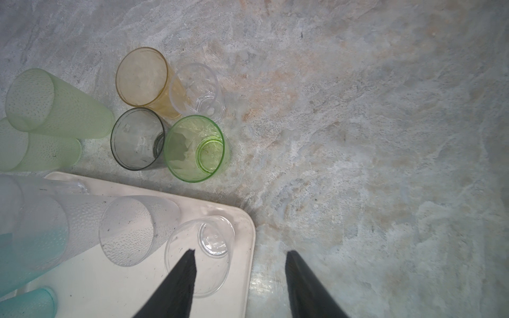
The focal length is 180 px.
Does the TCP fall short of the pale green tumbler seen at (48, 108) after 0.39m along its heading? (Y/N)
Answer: N
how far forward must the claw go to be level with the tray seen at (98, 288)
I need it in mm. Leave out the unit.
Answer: 110
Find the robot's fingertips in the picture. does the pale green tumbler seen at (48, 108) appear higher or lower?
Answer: higher
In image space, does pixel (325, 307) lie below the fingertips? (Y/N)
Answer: Y
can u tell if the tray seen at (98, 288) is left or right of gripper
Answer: left
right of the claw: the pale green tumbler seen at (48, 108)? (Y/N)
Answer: N
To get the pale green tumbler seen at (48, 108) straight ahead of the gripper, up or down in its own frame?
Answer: up
